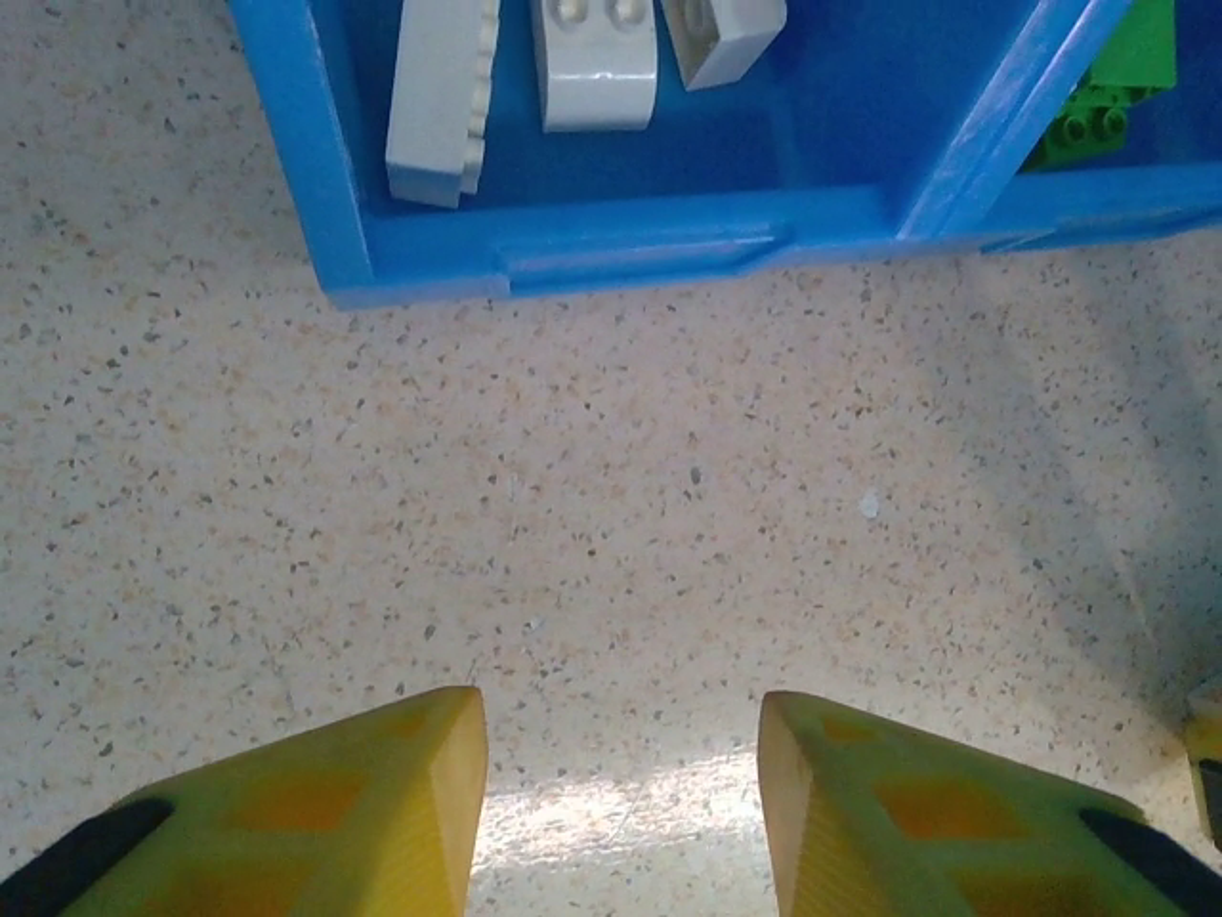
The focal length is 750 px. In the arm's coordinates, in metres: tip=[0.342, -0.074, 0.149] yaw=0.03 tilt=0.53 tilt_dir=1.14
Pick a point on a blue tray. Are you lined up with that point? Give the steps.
Blue tray: at (875, 138)
Going straight down, the gripper lands at: (508, 569)
Error right in the image ≈ 0.086 m
Error up in the image ≈ 0.114 m
Image right, in the arm's axes = (cos(yaw), sin(yaw)) = (cos(0.03), sin(0.03)) = (1.000, 0.030)
Image up, in the arm's axes = (-sin(yaw), cos(yaw)) = (-0.030, 1.000)
Move = error right × image right + error up × image up = 0.086 × (1.000, 0.030) + 0.114 × (-0.030, 1.000) = (0.083, 0.117) m
Target = tip + move = (0.342, -0.074) + (0.083, 0.117) = (0.425, 0.043) m
Length of the move = √(0.083² + 0.117²) = 0.143 m
Lined up (within 0.02 m)? 0.143 ≥ 0.02, so no
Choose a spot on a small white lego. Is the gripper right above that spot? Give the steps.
Small white lego: at (596, 46)
Going straight down, the gripper lands at: (508, 569)
Error right in the image ≈ 0.020 m
Error up in the image ≈ 0.146 m
Image right, in the arm's axes = (cos(yaw), sin(yaw)) = (cos(0.03), sin(0.03)) = (1.000, 0.030)
Image up, in the arm's axes = (-sin(yaw), cos(yaw)) = (-0.030, 1.000)
Move = error right × image right + error up × image up = 0.020 × (1.000, 0.030) + 0.146 × (-0.030, 1.000) = (0.016, 0.147) m
Target = tip + move = (0.342, -0.074) + (0.016, 0.147) = (0.358, 0.073) m
Length of the move = √(0.016² + 0.147²) = 0.148 m
Lined up (within 0.02 m)? 0.148 ≥ 0.02, so no
